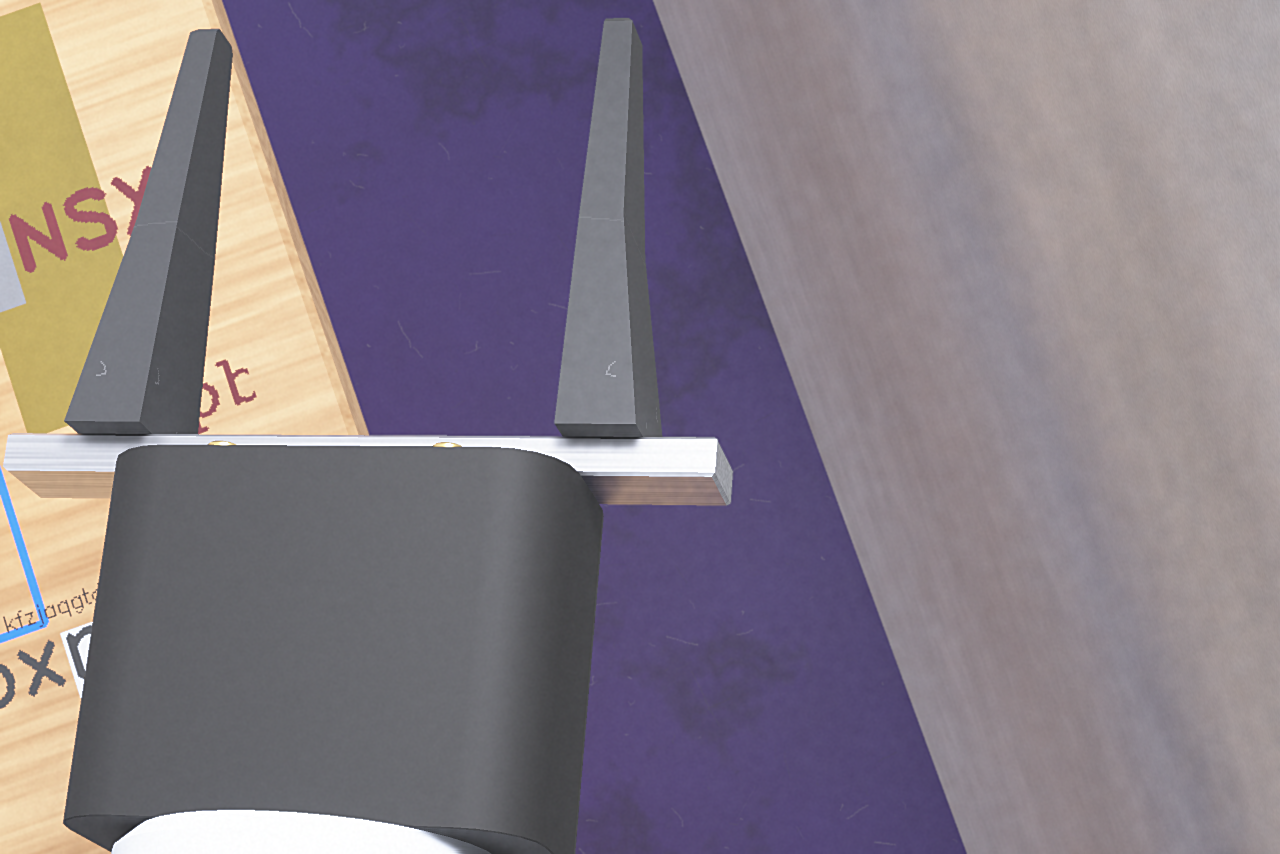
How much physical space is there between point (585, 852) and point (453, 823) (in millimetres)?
985

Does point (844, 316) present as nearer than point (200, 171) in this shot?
No

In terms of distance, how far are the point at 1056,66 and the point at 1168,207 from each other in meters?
0.055

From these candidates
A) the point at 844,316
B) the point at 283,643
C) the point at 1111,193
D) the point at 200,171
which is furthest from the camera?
the point at 844,316

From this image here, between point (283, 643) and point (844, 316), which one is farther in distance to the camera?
point (844, 316)

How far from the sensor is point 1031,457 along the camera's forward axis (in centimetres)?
66.2

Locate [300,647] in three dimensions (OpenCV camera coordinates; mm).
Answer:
(-47, 31, 384)

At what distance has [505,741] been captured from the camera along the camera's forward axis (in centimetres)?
37.5

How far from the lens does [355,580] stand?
386mm

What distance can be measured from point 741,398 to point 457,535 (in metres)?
0.994

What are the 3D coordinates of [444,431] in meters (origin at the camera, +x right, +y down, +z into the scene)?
(-0.098, 0.002, 1.381)

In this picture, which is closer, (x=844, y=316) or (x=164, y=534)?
(x=164, y=534)

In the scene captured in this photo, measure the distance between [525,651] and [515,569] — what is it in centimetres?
1.2

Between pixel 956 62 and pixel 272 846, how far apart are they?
10.62 inches

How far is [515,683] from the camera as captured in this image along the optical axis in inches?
14.89

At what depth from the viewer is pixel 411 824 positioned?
372 mm

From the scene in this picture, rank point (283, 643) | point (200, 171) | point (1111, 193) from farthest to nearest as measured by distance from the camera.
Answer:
point (1111, 193) → point (200, 171) → point (283, 643)

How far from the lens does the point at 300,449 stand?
15.53 inches

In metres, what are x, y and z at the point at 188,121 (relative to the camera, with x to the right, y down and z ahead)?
(-0.071, -0.048, 0.432)

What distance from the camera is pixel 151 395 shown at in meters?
0.414

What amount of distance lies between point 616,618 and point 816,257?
0.380 meters

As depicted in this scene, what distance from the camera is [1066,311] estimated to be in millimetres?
546

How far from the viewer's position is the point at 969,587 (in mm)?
902
